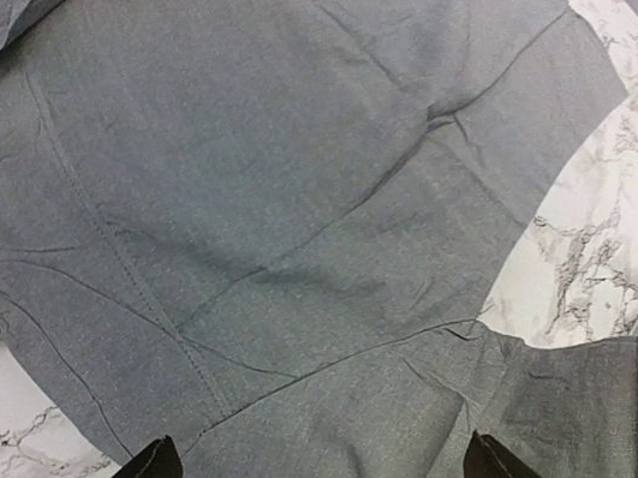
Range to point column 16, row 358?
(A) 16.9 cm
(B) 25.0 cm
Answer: A
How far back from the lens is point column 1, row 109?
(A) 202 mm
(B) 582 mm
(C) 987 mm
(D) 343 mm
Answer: A
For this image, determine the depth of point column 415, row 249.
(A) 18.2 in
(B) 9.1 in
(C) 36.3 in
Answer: B
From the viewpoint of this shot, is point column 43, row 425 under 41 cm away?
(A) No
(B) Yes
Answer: B
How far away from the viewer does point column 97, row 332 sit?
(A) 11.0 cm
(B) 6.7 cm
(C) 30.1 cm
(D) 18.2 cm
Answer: D
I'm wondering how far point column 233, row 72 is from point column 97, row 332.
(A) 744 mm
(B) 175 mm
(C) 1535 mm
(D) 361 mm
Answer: B
